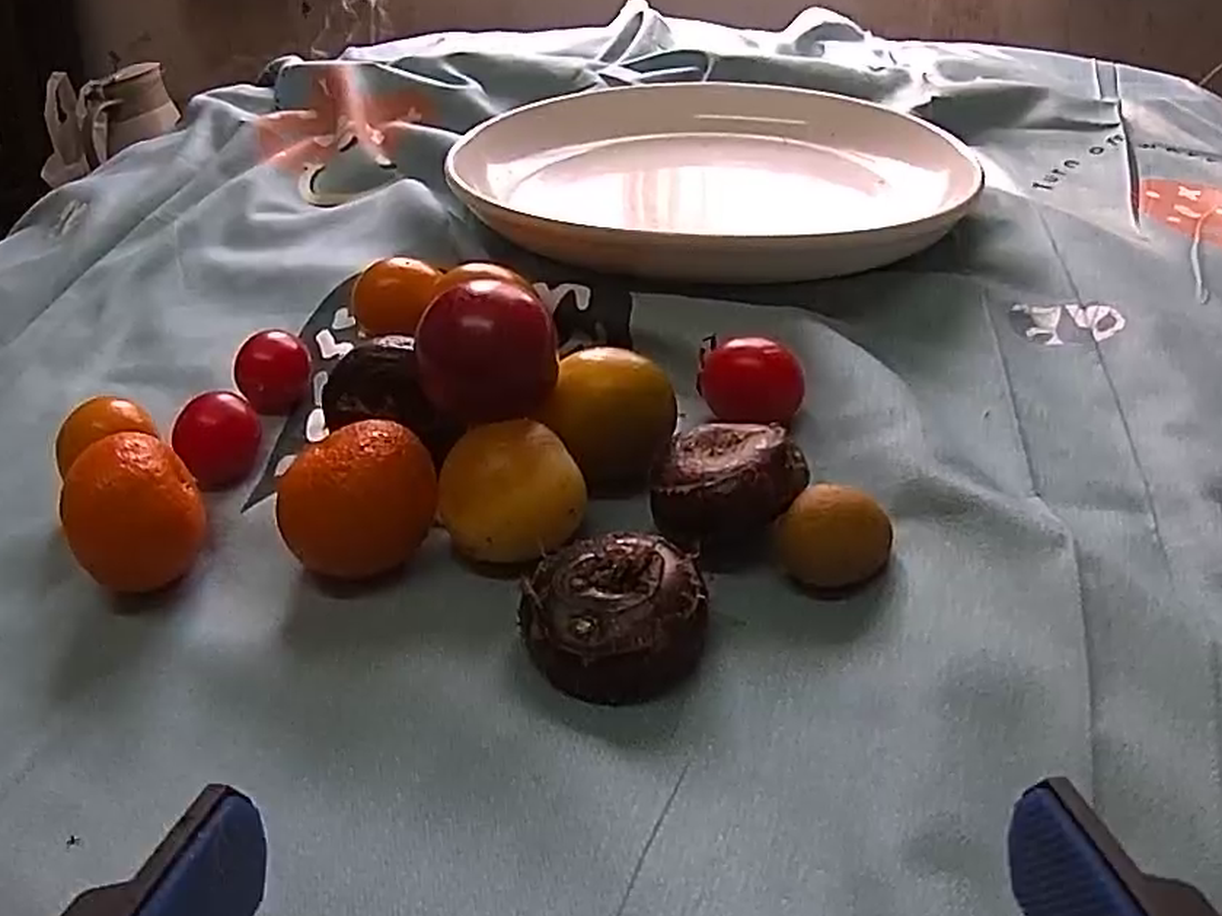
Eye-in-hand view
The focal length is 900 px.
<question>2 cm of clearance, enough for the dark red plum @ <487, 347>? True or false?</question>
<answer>false</answer>
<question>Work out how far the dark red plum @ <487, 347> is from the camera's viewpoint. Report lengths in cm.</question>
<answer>22.1 cm</answer>
